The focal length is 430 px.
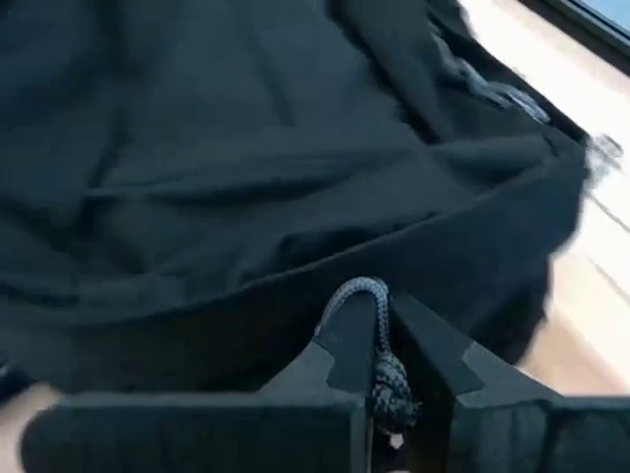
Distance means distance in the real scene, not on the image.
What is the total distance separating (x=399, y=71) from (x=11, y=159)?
0.629 ft

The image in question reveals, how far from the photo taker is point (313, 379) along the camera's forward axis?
0.204ft

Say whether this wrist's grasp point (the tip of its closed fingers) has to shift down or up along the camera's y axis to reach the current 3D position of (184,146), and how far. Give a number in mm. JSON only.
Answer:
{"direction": "up", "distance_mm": 62}

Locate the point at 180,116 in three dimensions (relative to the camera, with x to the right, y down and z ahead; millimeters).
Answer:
(-68, -61, 221)

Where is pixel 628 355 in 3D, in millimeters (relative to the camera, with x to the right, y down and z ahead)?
(171, 65, 222)

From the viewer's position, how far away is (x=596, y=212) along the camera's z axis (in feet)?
0.892

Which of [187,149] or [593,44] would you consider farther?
[593,44]

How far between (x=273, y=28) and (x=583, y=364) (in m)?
0.250

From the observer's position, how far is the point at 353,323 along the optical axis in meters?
0.081

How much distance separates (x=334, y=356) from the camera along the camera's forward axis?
0.226 feet

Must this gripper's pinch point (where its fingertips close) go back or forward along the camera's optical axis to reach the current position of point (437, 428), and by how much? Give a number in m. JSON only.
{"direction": "back", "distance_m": 0.044}

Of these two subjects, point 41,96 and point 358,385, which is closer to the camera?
point 358,385

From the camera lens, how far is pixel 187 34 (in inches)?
9.53

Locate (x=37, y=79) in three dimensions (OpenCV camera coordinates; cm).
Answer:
(-13.8, -7.8, 22.1)

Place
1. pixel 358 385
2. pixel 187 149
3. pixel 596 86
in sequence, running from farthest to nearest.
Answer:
pixel 596 86 > pixel 187 149 > pixel 358 385

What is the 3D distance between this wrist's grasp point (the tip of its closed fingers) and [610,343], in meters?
0.192

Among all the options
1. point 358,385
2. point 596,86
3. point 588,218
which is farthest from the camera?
point 596,86

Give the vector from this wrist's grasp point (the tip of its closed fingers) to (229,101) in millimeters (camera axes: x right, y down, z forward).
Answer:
(-61, -88, 114)

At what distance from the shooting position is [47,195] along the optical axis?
0.196m

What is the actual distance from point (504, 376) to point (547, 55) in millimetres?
389

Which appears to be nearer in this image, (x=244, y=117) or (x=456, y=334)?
(x=456, y=334)

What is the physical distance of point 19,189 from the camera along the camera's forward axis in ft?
0.638

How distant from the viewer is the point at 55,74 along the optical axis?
0.739 ft

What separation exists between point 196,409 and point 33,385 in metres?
0.216

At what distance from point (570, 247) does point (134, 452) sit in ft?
0.925

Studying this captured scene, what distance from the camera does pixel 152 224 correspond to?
184 millimetres

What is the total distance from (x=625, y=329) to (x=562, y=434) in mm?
251
